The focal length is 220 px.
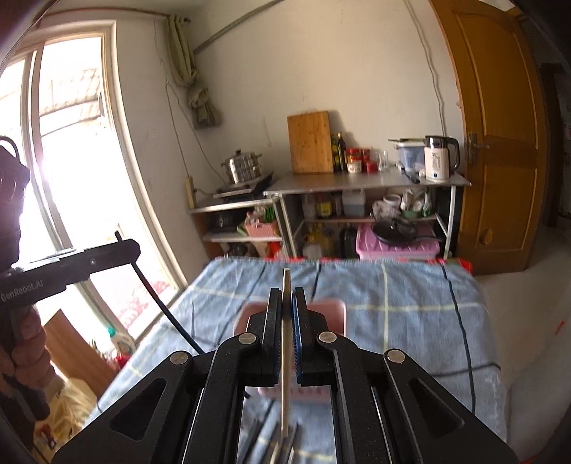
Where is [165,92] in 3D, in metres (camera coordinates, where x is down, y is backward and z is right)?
(-1.076, -1.166, -0.874)

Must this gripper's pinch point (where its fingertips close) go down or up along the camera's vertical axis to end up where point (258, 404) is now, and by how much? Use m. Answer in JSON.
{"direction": "down", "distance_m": 0.232}

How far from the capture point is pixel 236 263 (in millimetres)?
686

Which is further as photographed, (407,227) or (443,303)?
(407,227)

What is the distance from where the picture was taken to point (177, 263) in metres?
1.48

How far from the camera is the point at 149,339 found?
0.44 meters

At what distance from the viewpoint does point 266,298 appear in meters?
0.52

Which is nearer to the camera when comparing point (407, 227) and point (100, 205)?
point (407, 227)

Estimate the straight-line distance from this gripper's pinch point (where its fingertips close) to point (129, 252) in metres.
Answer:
0.12

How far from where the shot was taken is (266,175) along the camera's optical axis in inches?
58.72

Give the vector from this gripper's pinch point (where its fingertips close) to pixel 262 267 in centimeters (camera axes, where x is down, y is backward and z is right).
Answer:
(4.5, -50.3, -6.4)

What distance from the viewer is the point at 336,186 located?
116.7 cm

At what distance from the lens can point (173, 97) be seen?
1246 mm

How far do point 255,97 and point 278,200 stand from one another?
0.89 m

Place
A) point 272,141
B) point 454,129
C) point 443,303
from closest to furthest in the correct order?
1. point 443,303
2. point 454,129
3. point 272,141

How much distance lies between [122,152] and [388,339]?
1.61 metres

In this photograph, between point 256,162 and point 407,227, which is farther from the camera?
point 256,162

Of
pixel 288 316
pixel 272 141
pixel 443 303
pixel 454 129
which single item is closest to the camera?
pixel 288 316

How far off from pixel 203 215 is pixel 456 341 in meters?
1.72

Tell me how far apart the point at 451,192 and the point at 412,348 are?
99.8 centimetres

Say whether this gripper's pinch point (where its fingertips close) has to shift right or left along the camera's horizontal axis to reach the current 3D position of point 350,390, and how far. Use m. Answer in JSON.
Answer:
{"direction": "right", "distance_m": 0.018}

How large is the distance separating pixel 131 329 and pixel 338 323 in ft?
5.59

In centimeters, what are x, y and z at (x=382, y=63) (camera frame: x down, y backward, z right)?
(-117.1, -99.2, 65.3)

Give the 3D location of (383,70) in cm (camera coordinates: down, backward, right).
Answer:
(-112.2, -102.1, 65.5)

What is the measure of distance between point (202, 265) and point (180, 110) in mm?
1262

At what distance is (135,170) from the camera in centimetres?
114.6

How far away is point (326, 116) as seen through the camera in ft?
4.25
